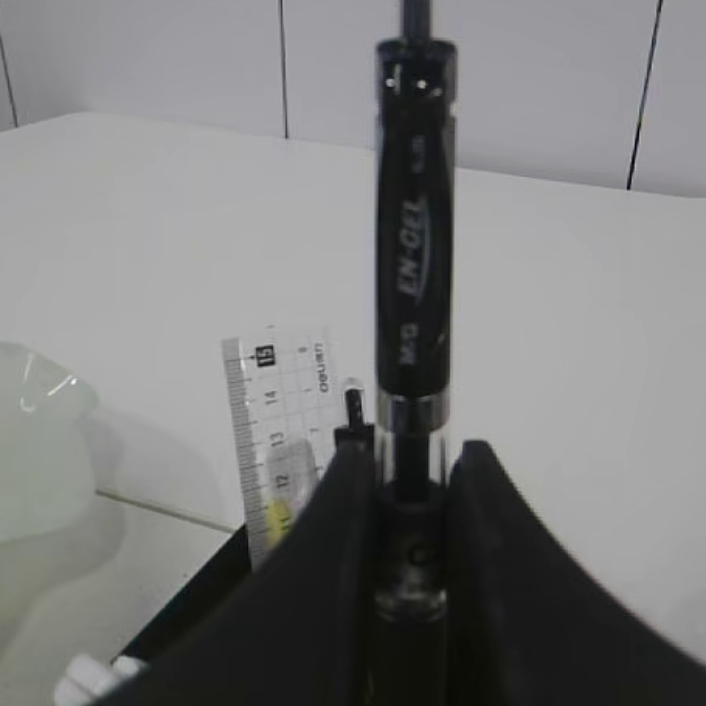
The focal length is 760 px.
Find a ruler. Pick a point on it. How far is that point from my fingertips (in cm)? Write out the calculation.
Where the fingertips would meet: pixel (407, 463), depth ≈ 12.1 cm
Ruler: pixel (286, 407), depth ≈ 18.2 cm
Forward = object depth - fingertip depth = 18.2 - 12.1 = 6.1 cm
Right of the fingertips ≈ -3.0 cm
Down from the fingertips ≈ -0.1 cm
Straight-line distance = sqrt(forward^2 + right^2 + down^2) = sqrt(6.1^2 + (-3.0)^2 + (-0.1)^2) = 6.8 cm
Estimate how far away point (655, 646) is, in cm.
6.7
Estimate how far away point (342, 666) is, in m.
0.068
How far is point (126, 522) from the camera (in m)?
0.328
